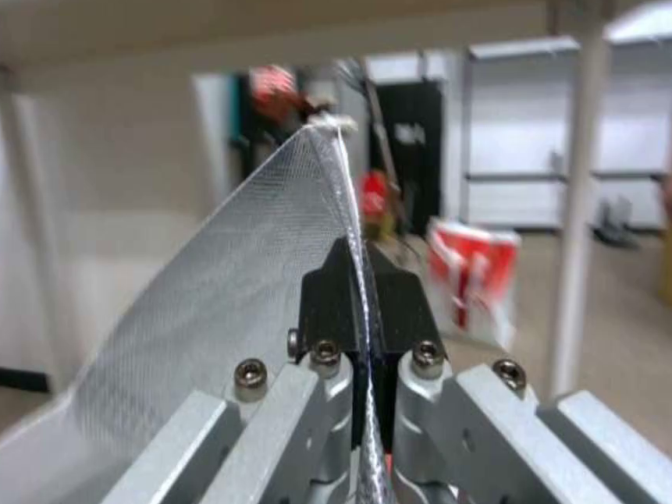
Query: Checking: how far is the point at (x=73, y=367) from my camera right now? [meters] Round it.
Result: 1.08
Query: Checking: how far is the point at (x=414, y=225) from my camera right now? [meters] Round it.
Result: 2.87
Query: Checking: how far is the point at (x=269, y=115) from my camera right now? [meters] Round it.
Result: 1.00
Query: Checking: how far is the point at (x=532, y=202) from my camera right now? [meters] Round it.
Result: 2.71
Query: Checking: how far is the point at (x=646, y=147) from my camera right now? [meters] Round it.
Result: 2.54
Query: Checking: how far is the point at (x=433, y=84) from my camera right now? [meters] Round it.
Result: 2.63
